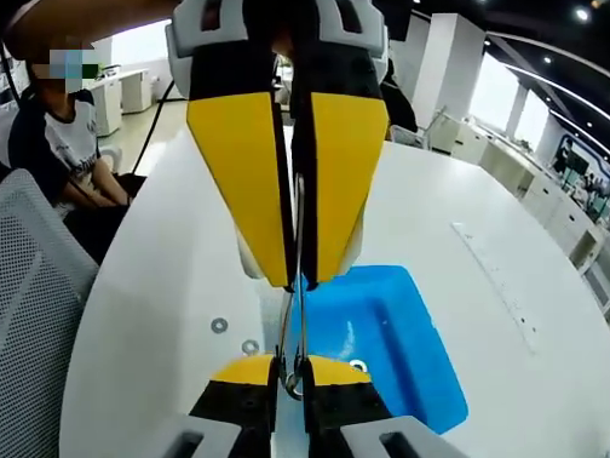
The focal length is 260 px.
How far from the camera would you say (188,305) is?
8.90 inches

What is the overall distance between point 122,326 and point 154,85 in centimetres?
468.9

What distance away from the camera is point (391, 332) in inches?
9.42

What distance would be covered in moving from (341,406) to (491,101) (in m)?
5.370

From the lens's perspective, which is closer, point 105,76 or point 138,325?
point 138,325

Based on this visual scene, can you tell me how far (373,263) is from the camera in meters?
0.325

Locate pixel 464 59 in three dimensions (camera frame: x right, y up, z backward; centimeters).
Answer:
(261.7, 278.6, -289.4)

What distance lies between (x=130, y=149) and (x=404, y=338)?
279.7cm

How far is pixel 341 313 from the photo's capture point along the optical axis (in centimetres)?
25.1

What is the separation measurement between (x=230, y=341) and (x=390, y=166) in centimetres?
55.7

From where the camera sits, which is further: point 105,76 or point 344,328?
point 105,76

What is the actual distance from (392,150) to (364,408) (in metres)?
0.773

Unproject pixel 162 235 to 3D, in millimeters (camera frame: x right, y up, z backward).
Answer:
(-182, -7, -293)

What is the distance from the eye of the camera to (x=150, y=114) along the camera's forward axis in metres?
3.086

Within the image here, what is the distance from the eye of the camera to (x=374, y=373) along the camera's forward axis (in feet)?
0.667

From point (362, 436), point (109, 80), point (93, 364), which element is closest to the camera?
point (362, 436)

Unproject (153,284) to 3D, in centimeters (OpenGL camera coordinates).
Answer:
(-16.2, -5.8, -23.5)

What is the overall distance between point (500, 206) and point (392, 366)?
69.0cm

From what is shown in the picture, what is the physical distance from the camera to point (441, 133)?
112.53 inches

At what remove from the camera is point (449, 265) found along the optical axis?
0.350 m

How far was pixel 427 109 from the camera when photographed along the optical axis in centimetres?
355.3

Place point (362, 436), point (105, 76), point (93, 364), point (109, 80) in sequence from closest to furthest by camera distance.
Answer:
1. point (362, 436)
2. point (93, 364)
3. point (109, 80)
4. point (105, 76)

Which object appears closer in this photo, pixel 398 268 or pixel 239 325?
pixel 239 325
